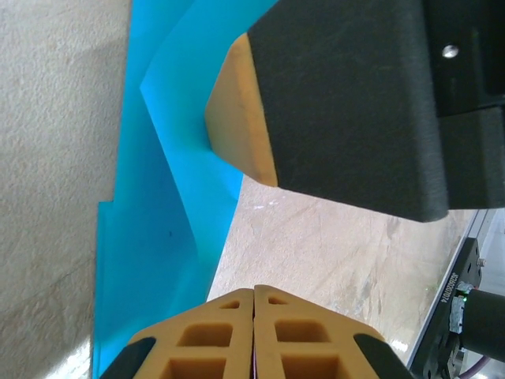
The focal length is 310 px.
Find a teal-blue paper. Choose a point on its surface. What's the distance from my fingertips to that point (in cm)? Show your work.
Where the fingertips would meet: at (251, 299), depth: about 9.4 cm
Teal-blue paper: at (163, 227), depth: about 11.0 cm
Ahead = object depth - fingertip depth = 11.0 - 9.4 = 1.6 cm
Right of the fingertips: about -3.1 cm
Down from the fingertips: about -2.0 cm
Straight-line distance = sqrt(ahead^2 + right^2 + down^2) = sqrt(1.6^2 + (-3.1)^2 + (-2.0)^2) = 4.0 cm
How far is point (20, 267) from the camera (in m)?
0.083
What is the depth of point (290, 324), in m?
0.072
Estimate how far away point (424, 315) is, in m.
0.293
